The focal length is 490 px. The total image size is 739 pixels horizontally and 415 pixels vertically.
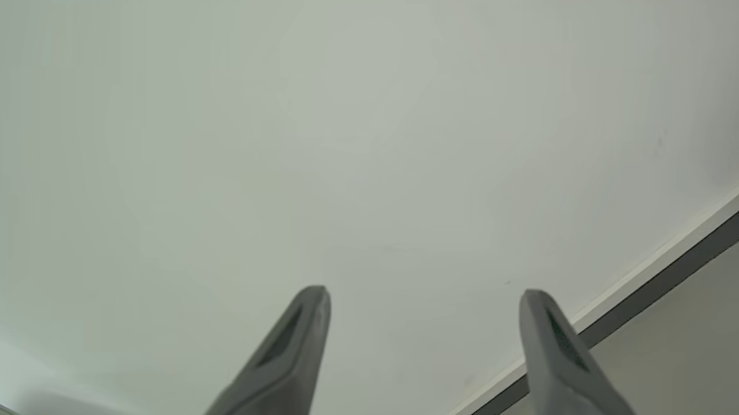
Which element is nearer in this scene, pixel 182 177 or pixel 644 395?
pixel 644 395

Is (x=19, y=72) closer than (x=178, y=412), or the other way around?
(x=19, y=72)

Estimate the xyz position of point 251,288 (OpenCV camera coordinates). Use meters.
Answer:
(-0.188, 0.130, 0.791)

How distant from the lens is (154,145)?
0.71 meters

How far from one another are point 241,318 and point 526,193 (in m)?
0.50

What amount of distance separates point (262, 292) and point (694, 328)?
64.8cm

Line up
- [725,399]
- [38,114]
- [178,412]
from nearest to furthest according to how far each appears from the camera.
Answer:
[725,399]
[38,114]
[178,412]

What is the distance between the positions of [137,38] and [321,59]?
0.736 feet

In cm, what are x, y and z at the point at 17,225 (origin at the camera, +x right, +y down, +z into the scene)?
(-53.8, 3.1, 80.0)

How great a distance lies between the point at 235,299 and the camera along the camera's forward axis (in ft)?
2.65

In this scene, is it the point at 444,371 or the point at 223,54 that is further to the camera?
the point at 444,371

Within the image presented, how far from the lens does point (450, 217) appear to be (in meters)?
0.69

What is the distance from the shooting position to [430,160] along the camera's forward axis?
656 millimetres

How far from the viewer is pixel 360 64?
2.031 feet

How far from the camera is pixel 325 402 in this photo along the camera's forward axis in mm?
886

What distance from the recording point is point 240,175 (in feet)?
2.32

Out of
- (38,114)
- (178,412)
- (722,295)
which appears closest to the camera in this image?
(722,295)

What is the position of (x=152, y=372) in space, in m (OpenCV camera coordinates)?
(-0.399, 0.304, 0.908)

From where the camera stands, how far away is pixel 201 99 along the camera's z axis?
2.197 feet

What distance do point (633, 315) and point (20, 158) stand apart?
934 millimetres

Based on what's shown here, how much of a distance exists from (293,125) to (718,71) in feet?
1.74

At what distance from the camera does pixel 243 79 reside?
2.131 ft

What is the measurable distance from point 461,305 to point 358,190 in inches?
9.68
